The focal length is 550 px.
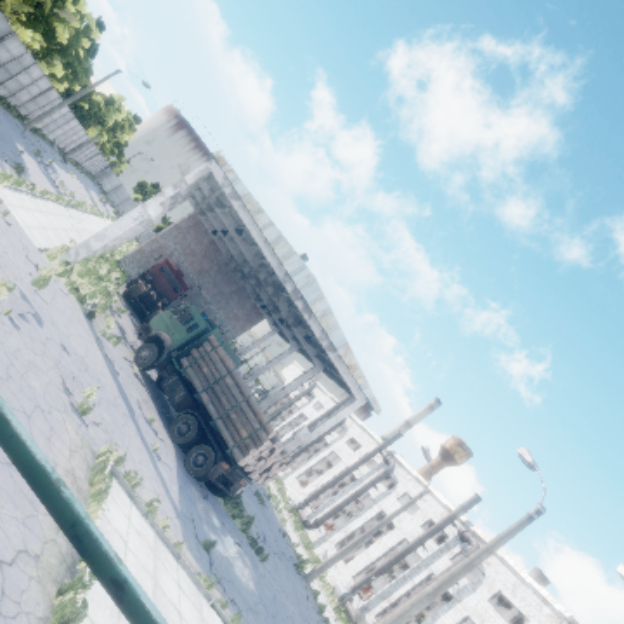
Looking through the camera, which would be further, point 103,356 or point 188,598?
point 103,356

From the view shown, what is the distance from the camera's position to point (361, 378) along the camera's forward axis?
87.4 feet

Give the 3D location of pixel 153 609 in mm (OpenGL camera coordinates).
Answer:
(-460, -839, -1574)

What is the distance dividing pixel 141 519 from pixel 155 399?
10.7 meters

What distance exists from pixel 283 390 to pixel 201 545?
16.9 meters

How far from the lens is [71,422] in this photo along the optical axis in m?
12.6

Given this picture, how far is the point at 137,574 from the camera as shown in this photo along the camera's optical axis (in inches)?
436

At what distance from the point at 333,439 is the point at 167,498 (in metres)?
49.3

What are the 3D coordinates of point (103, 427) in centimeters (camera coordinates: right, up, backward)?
(-573, -310, -1464)

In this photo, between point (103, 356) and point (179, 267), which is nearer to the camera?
point (103, 356)

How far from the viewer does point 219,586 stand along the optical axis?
16.0m

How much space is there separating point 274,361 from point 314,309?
571 inches

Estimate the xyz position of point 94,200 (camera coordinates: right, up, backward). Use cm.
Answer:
(-2675, 1366, -6444)

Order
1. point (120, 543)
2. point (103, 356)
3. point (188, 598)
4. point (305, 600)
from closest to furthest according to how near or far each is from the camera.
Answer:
point (120, 543) → point (188, 598) → point (103, 356) → point (305, 600)

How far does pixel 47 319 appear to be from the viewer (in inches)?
620

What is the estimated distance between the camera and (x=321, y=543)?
49.8m

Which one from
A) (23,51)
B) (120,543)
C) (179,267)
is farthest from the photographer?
(179,267)

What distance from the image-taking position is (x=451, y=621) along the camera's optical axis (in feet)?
121

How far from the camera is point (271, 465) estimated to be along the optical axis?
22368 mm

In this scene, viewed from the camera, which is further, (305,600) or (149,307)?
(149,307)

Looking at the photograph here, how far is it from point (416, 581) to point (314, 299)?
1016 inches

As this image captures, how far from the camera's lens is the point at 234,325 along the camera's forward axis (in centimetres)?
4602

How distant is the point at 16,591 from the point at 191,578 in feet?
25.1
